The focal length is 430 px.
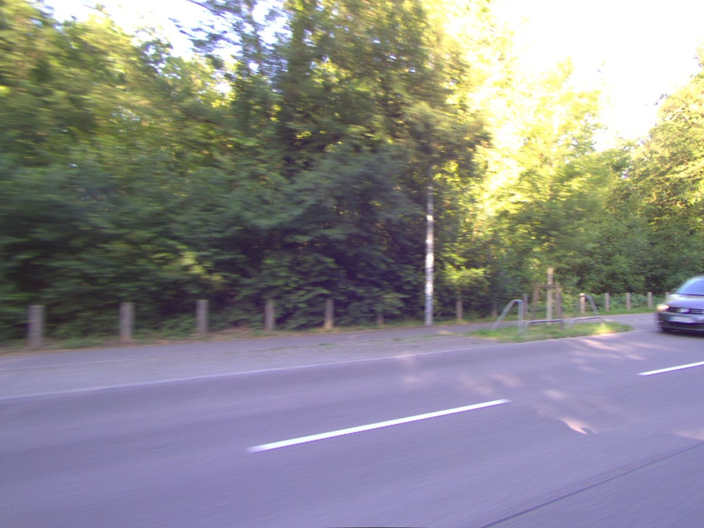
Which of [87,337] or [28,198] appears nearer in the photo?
[28,198]

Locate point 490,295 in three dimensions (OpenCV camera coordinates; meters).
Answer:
(4.94, 1.07, 15.14)

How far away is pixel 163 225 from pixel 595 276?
61.3ft

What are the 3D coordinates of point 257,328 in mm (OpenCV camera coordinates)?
(-2418, 1582, 11277)

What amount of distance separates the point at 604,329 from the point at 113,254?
39.9 ft

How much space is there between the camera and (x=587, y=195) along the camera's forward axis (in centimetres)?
1155

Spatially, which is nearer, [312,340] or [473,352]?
[473,352]

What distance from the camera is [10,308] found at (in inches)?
362

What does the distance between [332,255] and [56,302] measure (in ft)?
22.1

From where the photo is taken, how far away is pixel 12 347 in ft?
29.3

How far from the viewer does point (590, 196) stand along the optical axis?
35.9 feet

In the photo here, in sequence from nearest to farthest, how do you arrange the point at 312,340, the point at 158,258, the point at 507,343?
the point at 507,343 → the point at 312,340 → the point at 158,258

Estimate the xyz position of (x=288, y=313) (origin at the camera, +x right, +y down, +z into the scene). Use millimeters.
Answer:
(-1775, 1337, 12435)

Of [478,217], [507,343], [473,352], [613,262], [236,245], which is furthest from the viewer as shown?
[613,262]

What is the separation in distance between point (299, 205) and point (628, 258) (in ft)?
67.1

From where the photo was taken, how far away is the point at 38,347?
9.01m

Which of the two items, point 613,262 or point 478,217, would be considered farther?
point 613,262

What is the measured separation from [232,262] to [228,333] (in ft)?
6.43

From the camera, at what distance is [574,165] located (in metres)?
11.0

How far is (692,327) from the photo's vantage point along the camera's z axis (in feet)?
37.3

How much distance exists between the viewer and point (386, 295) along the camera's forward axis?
12875 mm

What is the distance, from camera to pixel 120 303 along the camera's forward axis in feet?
33.3

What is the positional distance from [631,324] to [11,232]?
1533 centimetres
